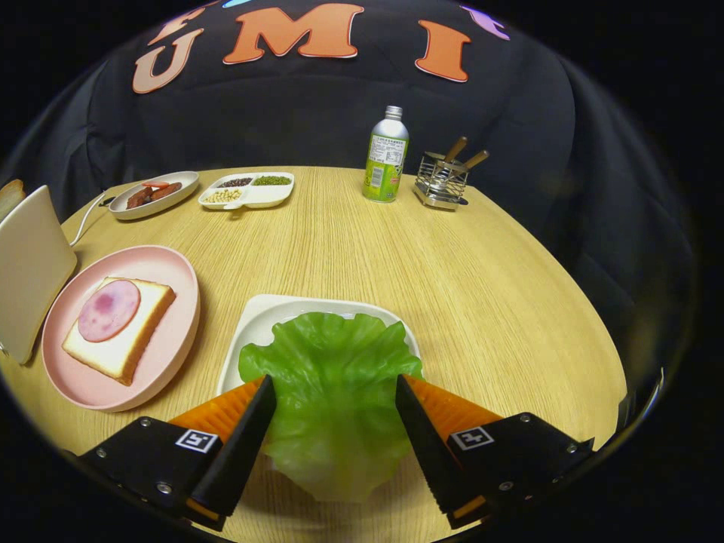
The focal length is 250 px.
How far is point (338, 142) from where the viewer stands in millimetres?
582

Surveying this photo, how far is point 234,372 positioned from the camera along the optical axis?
141 mm

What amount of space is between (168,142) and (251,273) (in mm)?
747

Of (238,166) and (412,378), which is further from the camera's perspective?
(238,166)

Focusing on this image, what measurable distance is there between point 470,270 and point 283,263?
0.22 meters

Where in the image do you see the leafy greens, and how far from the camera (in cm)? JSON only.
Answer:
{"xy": [333, 385], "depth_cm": 13.0}

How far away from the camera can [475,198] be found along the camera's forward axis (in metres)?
0.54

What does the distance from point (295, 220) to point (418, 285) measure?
194mm

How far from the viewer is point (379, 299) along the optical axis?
225 mm

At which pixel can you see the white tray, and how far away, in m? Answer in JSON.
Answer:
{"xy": [258, 320], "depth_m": 0.176}

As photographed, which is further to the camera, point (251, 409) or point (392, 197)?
point (392, 197)

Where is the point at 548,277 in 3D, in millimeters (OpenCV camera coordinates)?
(310, 7, 322)

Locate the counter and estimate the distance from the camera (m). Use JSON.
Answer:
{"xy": [450, 286], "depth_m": 0.257}

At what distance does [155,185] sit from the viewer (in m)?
0.33

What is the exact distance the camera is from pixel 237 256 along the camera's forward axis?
0.802 feet

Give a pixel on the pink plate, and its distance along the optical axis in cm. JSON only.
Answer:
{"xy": [164, 377], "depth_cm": 10.4}

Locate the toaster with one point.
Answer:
(22, 271)

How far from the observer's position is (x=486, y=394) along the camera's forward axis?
0.15m

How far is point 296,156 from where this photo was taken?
601 millimetres

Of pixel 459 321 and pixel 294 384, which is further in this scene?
pixel 459 321

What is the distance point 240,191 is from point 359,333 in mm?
345

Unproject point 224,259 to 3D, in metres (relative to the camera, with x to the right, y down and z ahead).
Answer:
(-0.148, -0.017, 0.238)

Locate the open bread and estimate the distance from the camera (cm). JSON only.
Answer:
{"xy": [137, 339], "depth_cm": 11.7}
